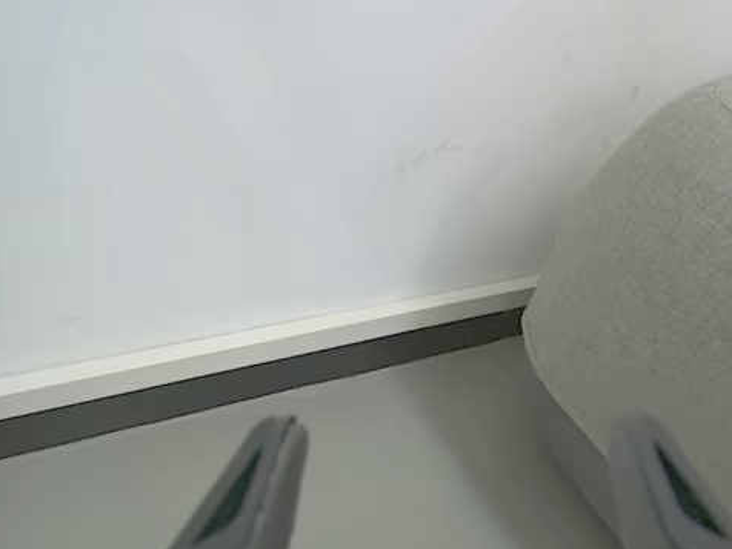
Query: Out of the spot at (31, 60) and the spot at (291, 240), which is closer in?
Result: the spot at (31, 60)
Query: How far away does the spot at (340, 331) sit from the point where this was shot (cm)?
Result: 60.7 cm
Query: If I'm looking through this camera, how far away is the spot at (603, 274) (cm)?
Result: 47.7 cm
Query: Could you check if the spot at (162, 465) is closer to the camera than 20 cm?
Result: no
